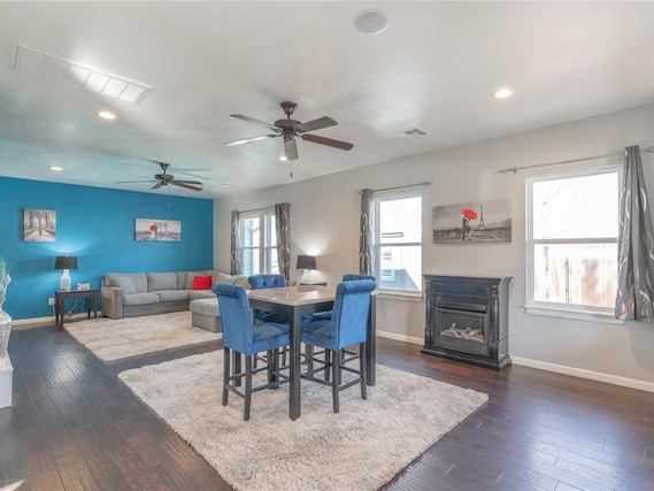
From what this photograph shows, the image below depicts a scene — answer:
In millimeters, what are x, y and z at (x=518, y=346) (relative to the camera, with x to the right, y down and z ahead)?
(2286, 1202, 3979)

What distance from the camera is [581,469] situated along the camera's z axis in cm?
204

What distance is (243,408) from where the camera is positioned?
2882mm

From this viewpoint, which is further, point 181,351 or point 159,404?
point 181,351

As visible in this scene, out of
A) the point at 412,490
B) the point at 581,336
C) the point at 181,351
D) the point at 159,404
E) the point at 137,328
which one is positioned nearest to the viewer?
the point at 412,490

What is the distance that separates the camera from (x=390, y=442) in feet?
7.72

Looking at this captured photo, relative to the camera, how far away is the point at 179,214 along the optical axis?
864cm

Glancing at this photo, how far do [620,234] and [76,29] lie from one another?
15.6ft

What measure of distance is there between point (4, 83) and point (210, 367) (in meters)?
3.19

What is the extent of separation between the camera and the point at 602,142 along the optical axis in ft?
11.2

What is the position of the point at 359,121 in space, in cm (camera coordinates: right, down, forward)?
(35, -135, 371)

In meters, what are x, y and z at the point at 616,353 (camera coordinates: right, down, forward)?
(2.91, 1.09, 3.32)

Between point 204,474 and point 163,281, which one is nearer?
point 204,474

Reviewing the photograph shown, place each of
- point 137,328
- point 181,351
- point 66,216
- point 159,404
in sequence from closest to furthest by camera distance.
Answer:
point 159,404, point 181,351, point 137,328, point 66,216

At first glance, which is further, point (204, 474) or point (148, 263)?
point (148, 263)

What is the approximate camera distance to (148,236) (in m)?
8.14

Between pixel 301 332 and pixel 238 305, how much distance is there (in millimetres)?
684

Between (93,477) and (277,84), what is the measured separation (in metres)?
3.00

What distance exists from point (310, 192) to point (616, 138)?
4.60 meters

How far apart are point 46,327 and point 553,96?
8.22 metres

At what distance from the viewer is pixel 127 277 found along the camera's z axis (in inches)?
287

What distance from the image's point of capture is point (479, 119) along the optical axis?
3576 millimetres

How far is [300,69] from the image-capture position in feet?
8.72
